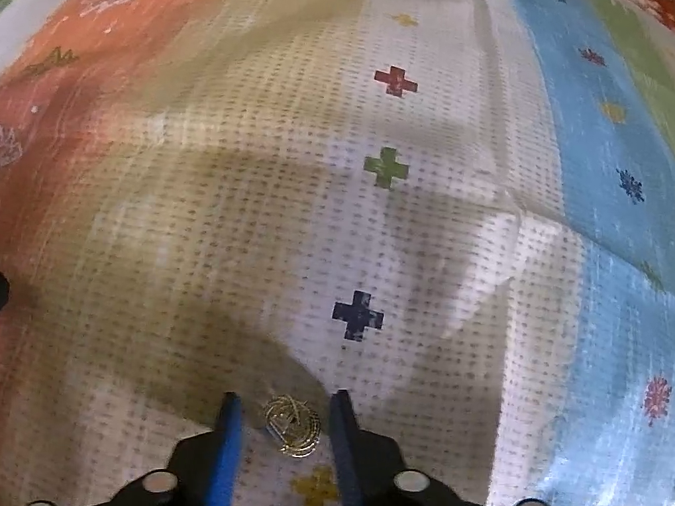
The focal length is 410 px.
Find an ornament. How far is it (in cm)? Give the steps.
Position in the image: (290, 425)
Opposite edges: (276, 396), (312, 452)
Apparent span = sqrt((312 - 276)**2 + (452 - 396)**2) = 67 px
Real span ~ 2.0 cm
Distance from the camera = focal length * real span / apparent span = 410 * 2.0 / 67 = 12.2 cm
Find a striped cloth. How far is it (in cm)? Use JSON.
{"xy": [426, 208], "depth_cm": 13.9}
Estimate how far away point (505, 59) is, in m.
0.174
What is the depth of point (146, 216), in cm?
14.1
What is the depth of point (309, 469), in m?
0.116
